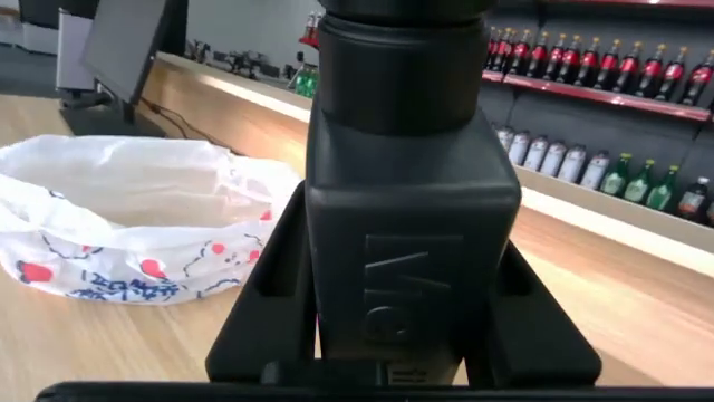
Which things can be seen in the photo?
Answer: The photo shows a black gripper, a white plastic bag with printed designs, a dark monitor, wooden surfaces, and shelves holding rows of drinks.
Quick one: depth of the bottle at (555, 61)?
Answer: 1665mm
Give the 3D distance separating the bottle at (555, 61) and the bag at (123, 233).
Answer: 1892mm
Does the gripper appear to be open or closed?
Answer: The gripper's fingertips are hidden behind its black body, so it cannot be determined whether it is open or closed.
What's the distance to the surface at (346, 336) from the camera position?
Answer: 81mm
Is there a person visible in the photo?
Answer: No, there is no person visible in the photo.
Does the gap between the lens and the bag at (123, 233) exceed 500mm? Yes or no?
Answer: no
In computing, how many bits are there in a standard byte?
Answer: Eight bits
